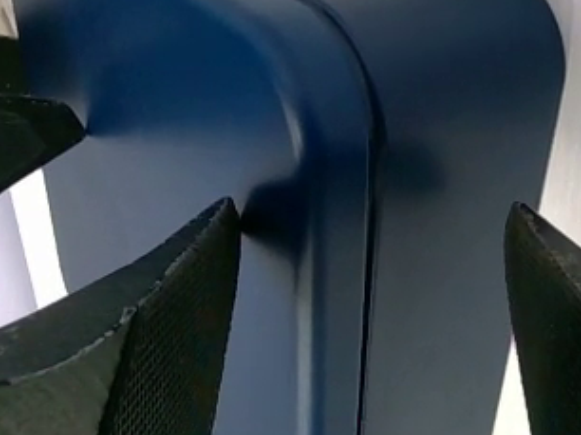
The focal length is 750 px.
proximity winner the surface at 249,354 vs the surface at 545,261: surface at 545,261
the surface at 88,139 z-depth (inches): 9.0
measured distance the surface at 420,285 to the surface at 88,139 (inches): 4.8
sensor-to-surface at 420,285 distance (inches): 6.0
